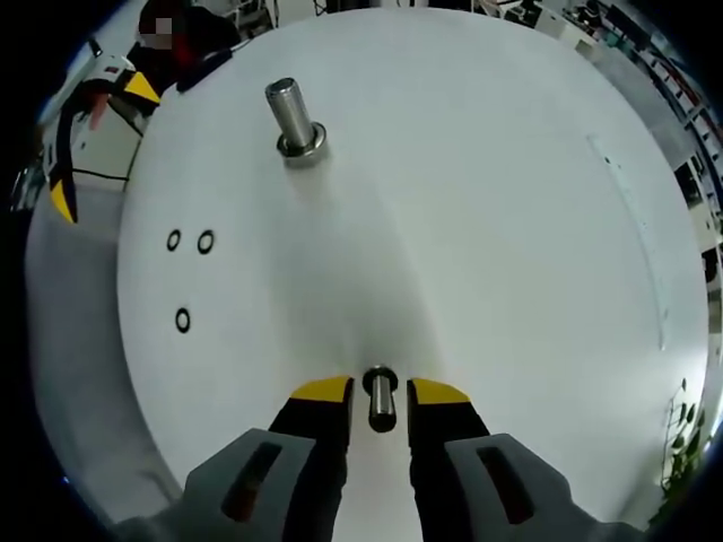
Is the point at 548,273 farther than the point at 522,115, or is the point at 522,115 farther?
the point at 522,115

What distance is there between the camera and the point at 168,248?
0.149m

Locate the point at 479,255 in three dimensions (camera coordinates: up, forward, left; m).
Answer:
(0.013, 0.138, -0.068)

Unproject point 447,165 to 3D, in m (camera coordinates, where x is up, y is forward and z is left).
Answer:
(0.079, 0.151, -0.056)

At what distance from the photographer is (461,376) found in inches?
4.92

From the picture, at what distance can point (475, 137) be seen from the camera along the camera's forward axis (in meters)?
0.157

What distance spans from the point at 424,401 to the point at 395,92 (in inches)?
9.19

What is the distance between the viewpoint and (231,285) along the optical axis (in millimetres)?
141

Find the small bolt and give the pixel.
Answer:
(380, 408)

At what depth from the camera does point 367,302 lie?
136 millimetres

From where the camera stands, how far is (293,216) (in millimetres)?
148

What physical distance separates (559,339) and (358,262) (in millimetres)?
149

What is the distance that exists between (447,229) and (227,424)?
0.652 ft

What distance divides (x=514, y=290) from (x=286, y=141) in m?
0.180

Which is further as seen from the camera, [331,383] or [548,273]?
[548,273]

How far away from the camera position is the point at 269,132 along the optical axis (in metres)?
0.165

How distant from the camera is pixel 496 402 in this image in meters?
0.120

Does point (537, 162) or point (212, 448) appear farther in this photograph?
point (537, 162)
